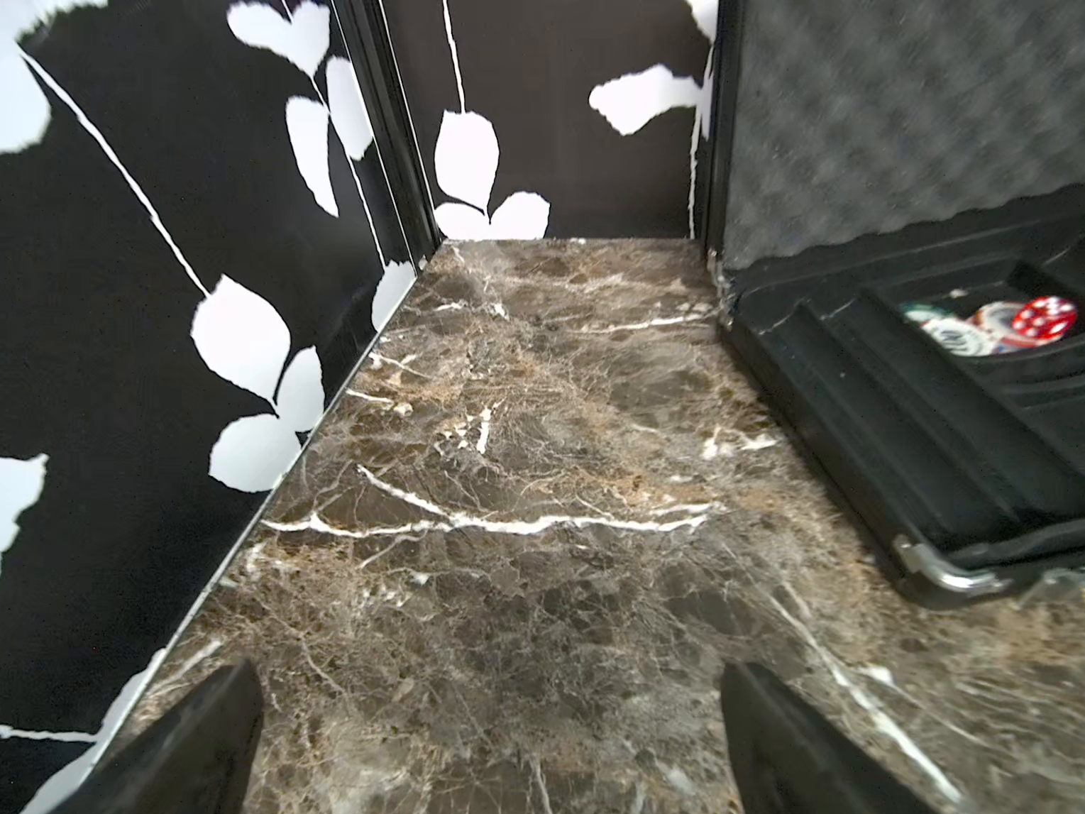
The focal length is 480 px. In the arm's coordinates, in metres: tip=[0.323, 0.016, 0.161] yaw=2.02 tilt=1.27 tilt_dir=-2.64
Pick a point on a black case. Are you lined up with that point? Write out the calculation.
Black case: at (998, 468)
Where the gripper would land if it went straight down: (545, 812)
Offset right in the picture ≈ 0.240 m
Offset up in the picture ≈ 0.120 m
Picture right, in the arm's axes = (cos(yaw), sin(yaw)) = (cos(2.02), sin(2.02)) = (-0.434, 0.901)
Picture up, in the arm's axes = (-sin(yaw), cos(yaw)) = (-0.901, -0.434)
Move = offset right * picture right + offset up * picture up = 0.240 * (-0.434, 0.901) + 0.120 * (-0.901, -0.434) = (-0.212, 0.164) m
New position = tip + move = (0.323, 0.016) + (-0.212, 0.164) = (0.111, 0.180) m
Length of the move = sqrt((-0.212)^2 + 0.164^2) = 0.268 m
Lined up (within 0.02 m)? 0.268 >= 0.02, so no
